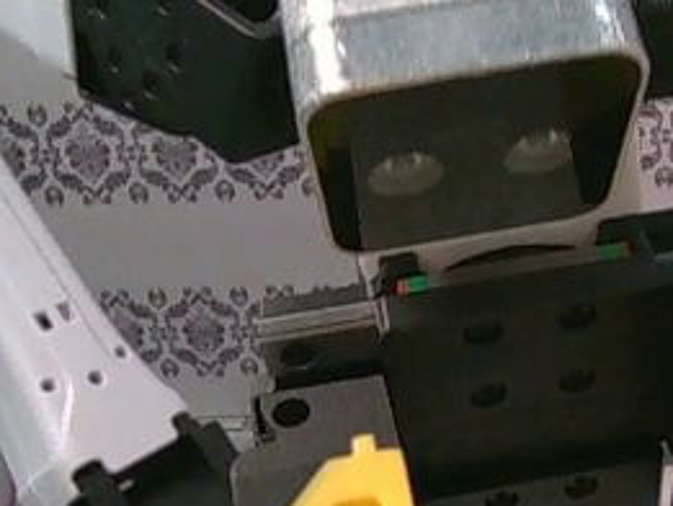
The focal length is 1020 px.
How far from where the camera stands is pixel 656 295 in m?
0.164

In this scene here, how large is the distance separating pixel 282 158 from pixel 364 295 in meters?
0.525

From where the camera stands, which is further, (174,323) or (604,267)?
(174,323)

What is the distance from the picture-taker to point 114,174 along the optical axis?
0.722m

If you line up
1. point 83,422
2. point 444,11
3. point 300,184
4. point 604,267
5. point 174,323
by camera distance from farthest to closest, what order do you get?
point 174,323 > point 300,184 > point 83,422 > point 604,267 > point 444,11

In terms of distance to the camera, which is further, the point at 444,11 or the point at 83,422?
the point at 83,422

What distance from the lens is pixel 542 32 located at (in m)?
0.113

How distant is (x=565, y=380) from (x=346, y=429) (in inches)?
1.69

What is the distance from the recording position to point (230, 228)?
72.3cm

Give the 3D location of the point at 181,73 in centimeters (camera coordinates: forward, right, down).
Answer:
(25.9, -3.7, -4.3)

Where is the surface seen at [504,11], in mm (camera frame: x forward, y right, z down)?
(114, 19, -27)

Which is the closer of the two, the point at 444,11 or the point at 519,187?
the point at 444,11

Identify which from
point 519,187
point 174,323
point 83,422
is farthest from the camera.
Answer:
point 174,323

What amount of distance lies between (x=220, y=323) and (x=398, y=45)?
0.644 m

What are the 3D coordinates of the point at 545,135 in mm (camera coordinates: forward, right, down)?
(126, 26, -14)

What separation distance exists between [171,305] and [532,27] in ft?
2.144

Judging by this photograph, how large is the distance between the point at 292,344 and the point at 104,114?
1.854 ft

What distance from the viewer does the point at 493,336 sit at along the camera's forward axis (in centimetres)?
16.6

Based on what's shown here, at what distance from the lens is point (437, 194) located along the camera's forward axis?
5.29 inches

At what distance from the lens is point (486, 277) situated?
172mm

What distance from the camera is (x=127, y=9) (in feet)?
0.879

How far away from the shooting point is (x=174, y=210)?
72.4cm

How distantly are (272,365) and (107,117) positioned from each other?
56.4cm
